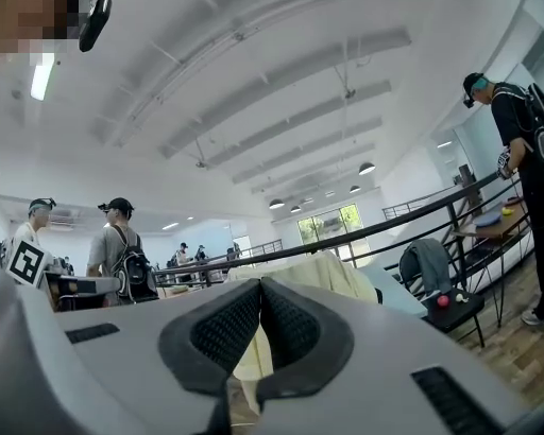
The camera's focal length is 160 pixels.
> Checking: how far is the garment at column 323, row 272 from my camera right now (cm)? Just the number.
37
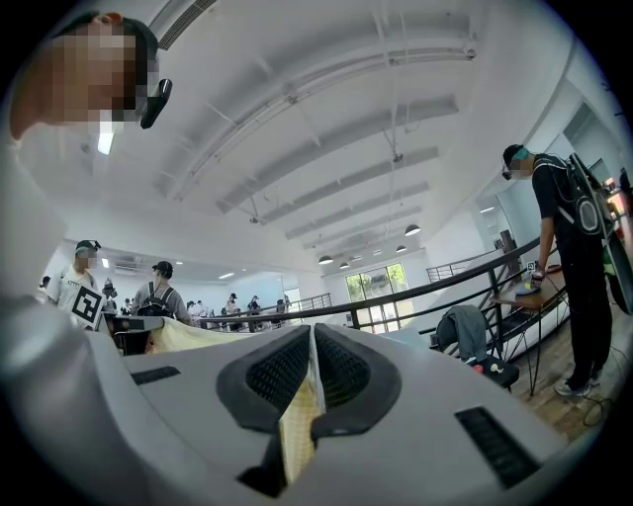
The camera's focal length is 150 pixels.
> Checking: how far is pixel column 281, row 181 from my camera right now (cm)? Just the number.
330
